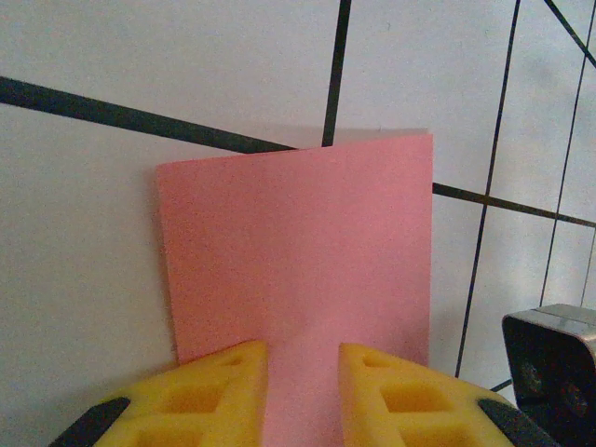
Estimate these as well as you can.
- how much farther point (301, 284) is than point (124, 403): 1.4 inches
- point (142, 320) depth (from camera): 2.9 inches
- front-most of point (339, 413), point (436, 287): point (339, 413)
- point (77, 324) camera distance: 2.6 inches
- point (110, 234) depth from viewpoint: 2.7 inches
- 3D distance between point (124, 403) and point (77, 324): 0.7 inches
- point (142, 320)–point (436, 287) distance: 4.4 inches
